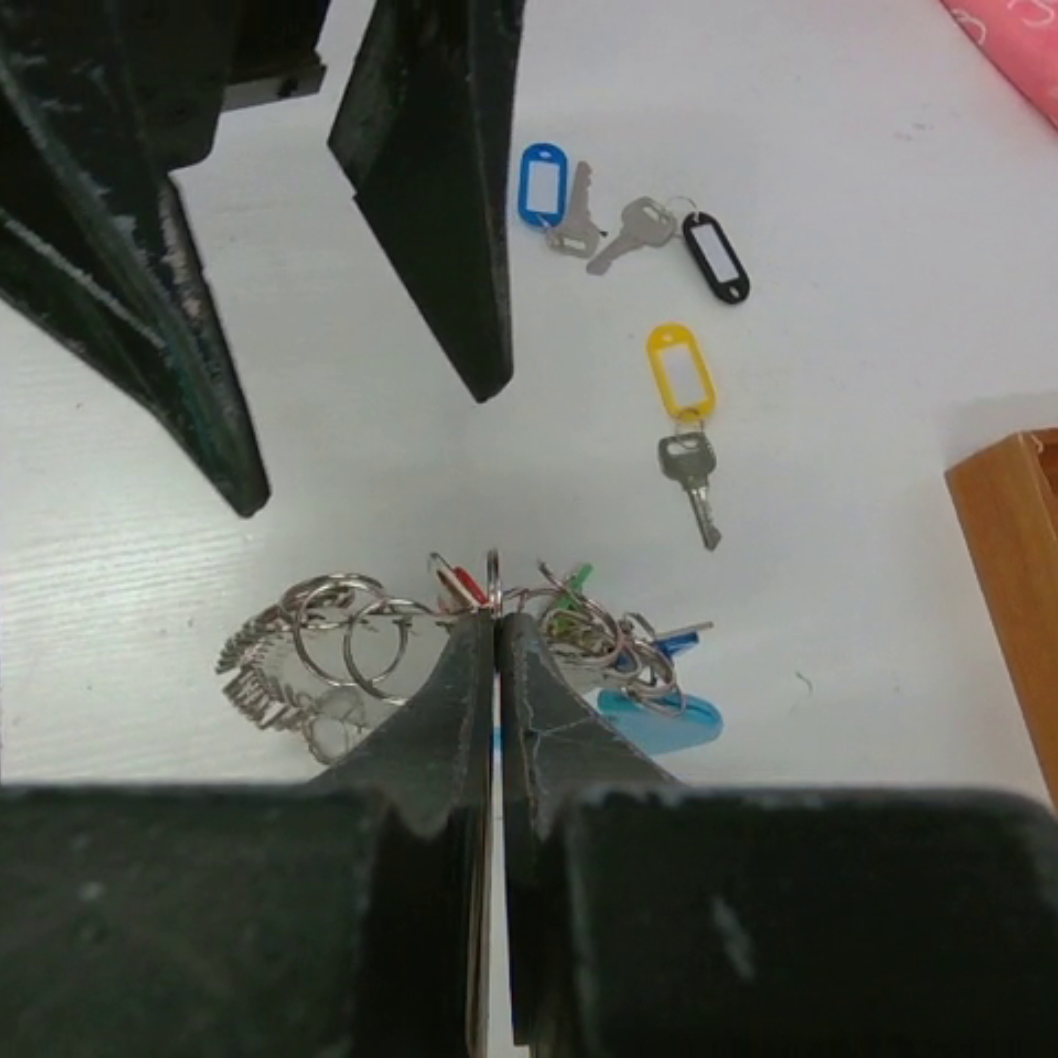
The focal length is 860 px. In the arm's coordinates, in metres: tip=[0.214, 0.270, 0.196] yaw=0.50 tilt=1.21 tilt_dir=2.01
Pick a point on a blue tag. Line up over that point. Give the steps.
Blue tag: at (543, 197)
Where the gripper would land: (427, 726)
Gap right in the image ≈ 0.047 m
Gap up in the image ≈ 0.240 m
Image right, in the arm's axes = (cos(yaw), sin(yaw)) = (cos(0.50), sin(0.50)) = (0.878, 0.479)
Image up, in the arm's axes = (-sin(yaw), cos(yaw)) = (-0.479, 0.878)
Move = gap right × image right + gap up × image up = 0.047 × (0.878, 0.479) + 0.240 × (-0.479, 0.878) = (-0.074, 0.233) m
Goal = tip + move = (0.214, 0.270) + (-0.074, 0.233) = (0.140, 0.503) m
Length of the move = √((-0.074)² + 0.233²) = 0.244 m
Already lined up (within 0.02 m)? 0.244 ≥ 0.02, so no
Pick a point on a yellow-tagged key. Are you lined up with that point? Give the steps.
Yellow-tagged key: at (679, 364)
Where the gripper would land: (427, 726)
Gap right in the image ≈ 0.107 m
Gap up in the image ≈ 0.159 m
Image right, in the arm's axes = (cos(yaw), sin(yaw)) = (cos(0.50), sin(0.50)) = (0.878, 0.479)
Image up, in the arm's axes = (-sin(yaw), cos(yaw)) = (-0.479, 0.878)
Move = gap right × image right + gap up × image up = 0.107 × (0.878, 0.479) + 0.159 × (-0.479, 0.878) = (0.018, 0.191) m
Goal = tip + move = (0.214, 0.270) + (0.018, 0.191) = (0.232, 0.461) m
Length of the move = √(0.018² + 0.191²) = 0.192 m
Lined up (within 0.02 m)? 0.192 ≥ 0.02, so no
